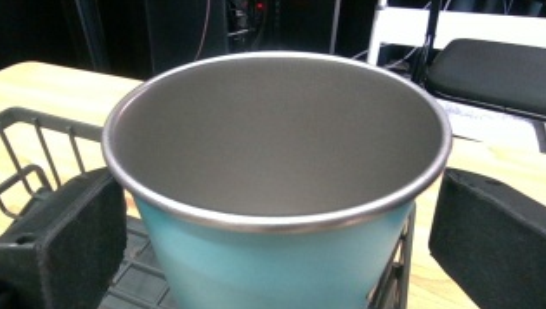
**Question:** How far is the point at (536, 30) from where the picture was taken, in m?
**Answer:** 1.490

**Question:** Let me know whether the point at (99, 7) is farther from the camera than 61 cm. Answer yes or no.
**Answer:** yes

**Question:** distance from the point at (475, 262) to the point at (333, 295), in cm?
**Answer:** 3.0

